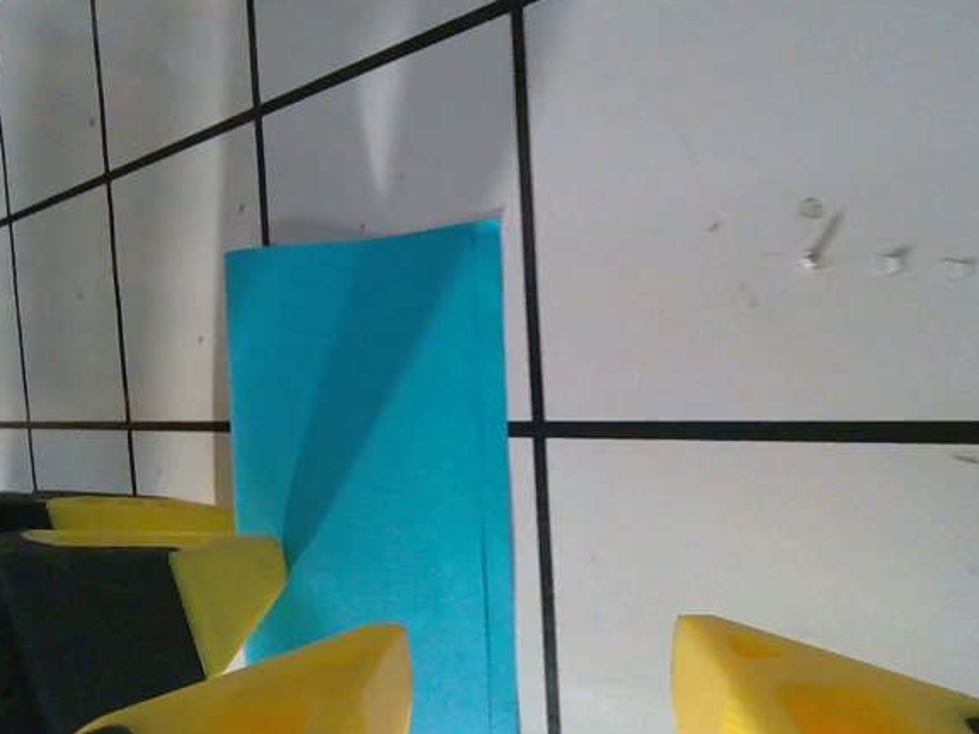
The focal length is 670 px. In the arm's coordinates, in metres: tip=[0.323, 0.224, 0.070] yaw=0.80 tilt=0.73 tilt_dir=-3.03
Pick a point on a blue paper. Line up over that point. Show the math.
Blue paper: pixel (370, 401)
Where the gripper would land: (694, 564)
Error right in the image ≈ -0.091 m
Error up in the image ≈ 0.035 m
Image right, in the arm's axes = (cos(yaw), sin(yaw)) = (cos(0.80), sin(0.80)) = (0.697, 0.717)
Image up, in the arm's axes = (-sin(yaw), cos(yaw)) = (-0.717, 0.697)
Move = error right · image right + error up · image up = -0.091 · (0.697, 0.717) + 0.035 · (-0.717, 0.697) = (-0.089, -0.041) m
New position = tip + move = (0.323, 0.224) + (-0.089, -0.041) = (0.234, 0.183) m
Length of the move = √((-0.089)² + (-0.041)²) = 0.098 m
Lined up already (within 0.02 m)? 0.098 ≥ 0.02, so no
